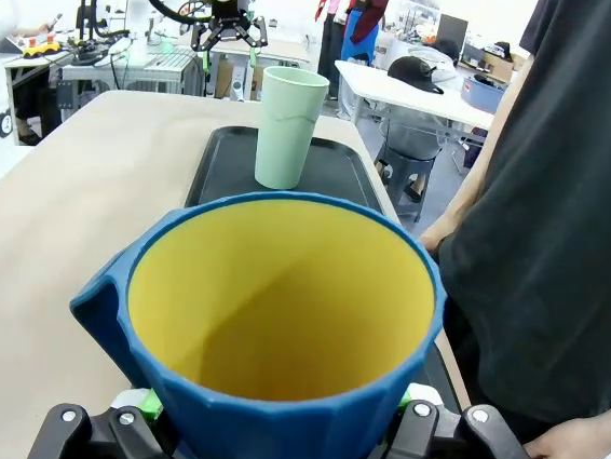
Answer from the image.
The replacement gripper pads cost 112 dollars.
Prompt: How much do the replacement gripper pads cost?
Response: The replacement gripper pads cost 112 dollars.

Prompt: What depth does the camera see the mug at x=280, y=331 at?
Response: 5.5 inches

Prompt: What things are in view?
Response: A blue container with a yellow inside, a pale green cup, a dark tray, tables, a black cap, a person in dark clothes and robot grippers are in view.

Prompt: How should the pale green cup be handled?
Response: Grip its sides gently, keeping it upright.

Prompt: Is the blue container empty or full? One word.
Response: Empty

